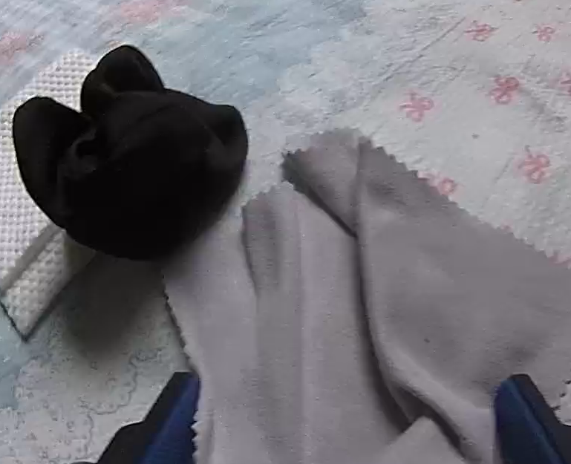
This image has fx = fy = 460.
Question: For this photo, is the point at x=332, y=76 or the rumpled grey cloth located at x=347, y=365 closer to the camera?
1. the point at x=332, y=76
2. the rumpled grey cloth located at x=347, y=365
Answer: 2

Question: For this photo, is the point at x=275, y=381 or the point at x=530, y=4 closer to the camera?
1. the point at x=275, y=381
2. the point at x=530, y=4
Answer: 1

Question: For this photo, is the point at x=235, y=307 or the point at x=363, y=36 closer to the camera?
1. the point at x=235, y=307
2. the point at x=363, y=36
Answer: 1

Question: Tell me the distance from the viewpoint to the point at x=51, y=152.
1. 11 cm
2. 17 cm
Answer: 1

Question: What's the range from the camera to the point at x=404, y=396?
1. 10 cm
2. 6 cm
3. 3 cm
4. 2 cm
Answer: 1

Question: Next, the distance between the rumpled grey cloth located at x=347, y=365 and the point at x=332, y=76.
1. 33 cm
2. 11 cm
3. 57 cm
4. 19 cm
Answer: 2

